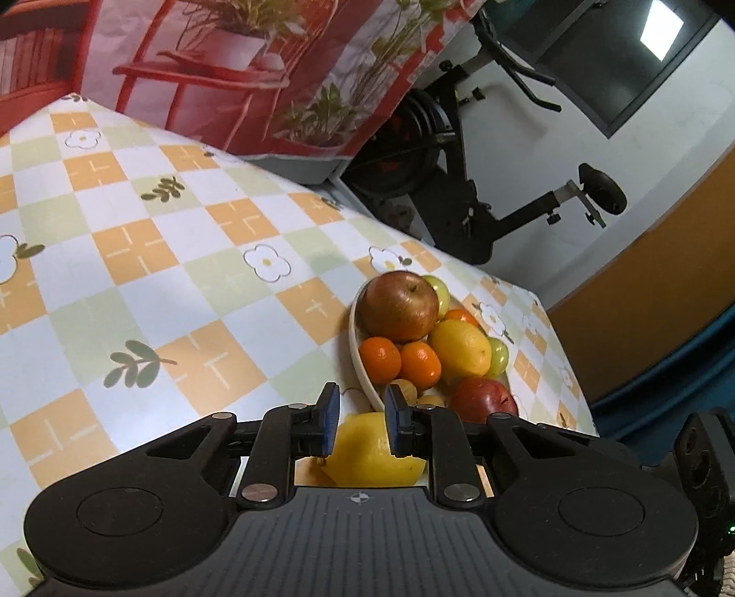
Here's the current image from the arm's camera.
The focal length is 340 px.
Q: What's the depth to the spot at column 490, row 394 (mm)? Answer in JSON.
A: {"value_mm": 252}
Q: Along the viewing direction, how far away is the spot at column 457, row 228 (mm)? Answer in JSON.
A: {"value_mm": 1232}
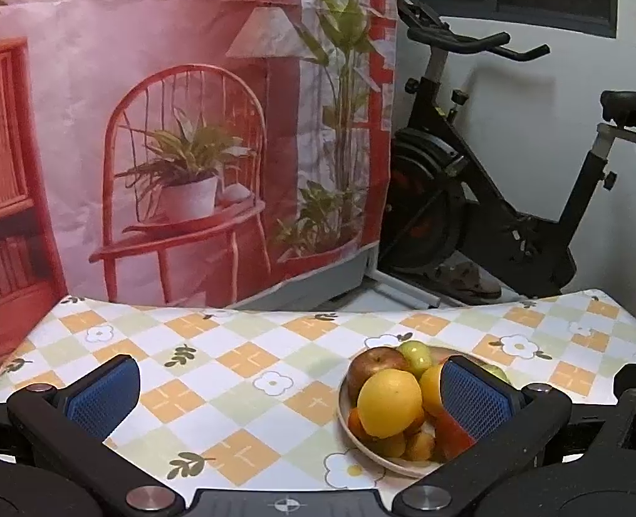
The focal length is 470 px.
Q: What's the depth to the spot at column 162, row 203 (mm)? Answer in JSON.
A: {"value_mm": 939}
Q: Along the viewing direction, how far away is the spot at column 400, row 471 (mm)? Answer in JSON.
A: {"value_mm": 380}
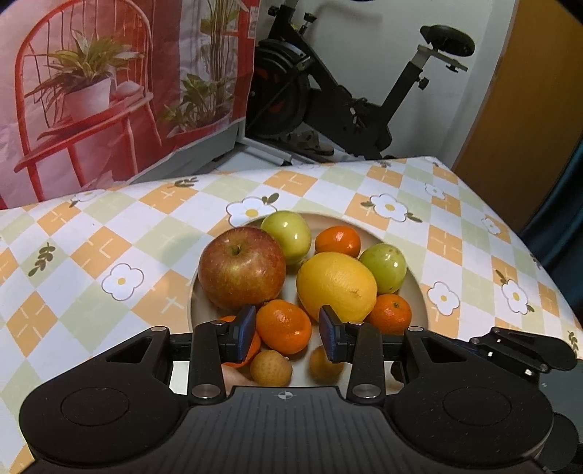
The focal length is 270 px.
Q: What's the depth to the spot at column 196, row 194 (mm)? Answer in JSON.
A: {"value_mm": 315}
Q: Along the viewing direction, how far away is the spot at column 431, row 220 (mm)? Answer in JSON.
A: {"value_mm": 340}
